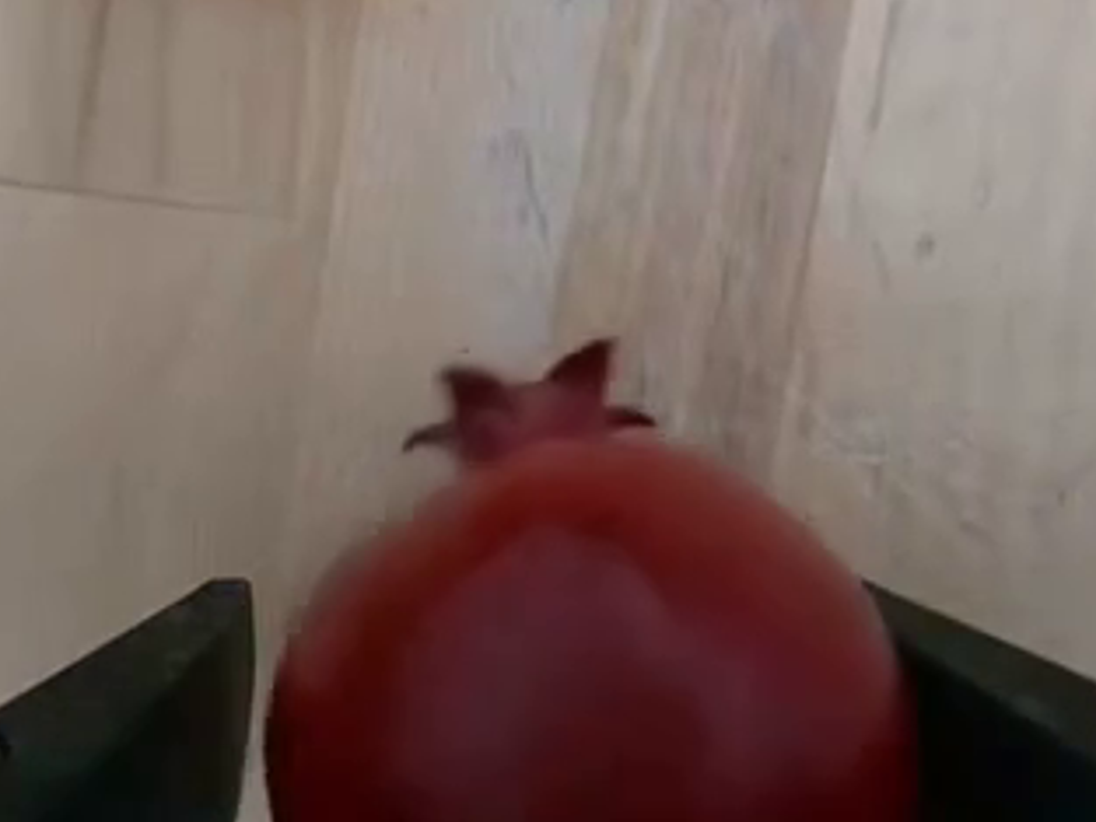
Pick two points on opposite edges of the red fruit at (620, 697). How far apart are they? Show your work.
Physical span: about 4.6 cm
Endpoints: (274, 697), (905, 697)
Apparent span = 905 - 274 = 631 px
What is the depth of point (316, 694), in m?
0.08
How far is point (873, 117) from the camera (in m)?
0.11
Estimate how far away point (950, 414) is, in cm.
11.1
